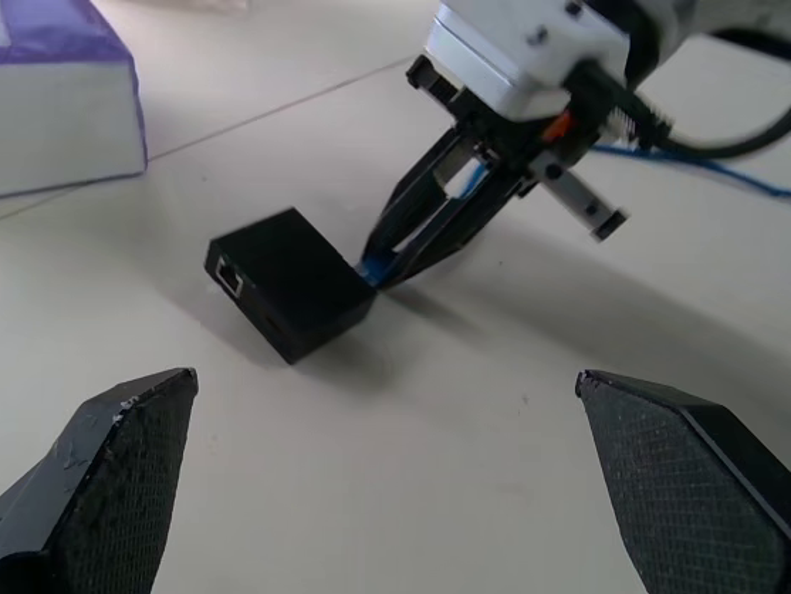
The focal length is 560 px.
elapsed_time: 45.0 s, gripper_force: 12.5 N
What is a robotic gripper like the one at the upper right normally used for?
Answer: Grasping and moving objects
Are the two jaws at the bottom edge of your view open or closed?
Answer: They are open, with a wide gap between them.
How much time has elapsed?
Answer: 45.0 seconds
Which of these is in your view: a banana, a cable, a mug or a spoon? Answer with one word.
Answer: Cable
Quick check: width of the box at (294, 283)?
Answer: 6.2 cm
